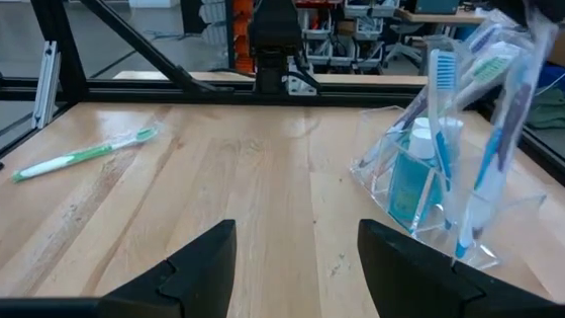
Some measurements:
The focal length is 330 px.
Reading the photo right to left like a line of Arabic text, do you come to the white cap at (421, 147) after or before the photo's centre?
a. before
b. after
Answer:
a
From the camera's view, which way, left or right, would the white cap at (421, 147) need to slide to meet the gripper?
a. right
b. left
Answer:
b
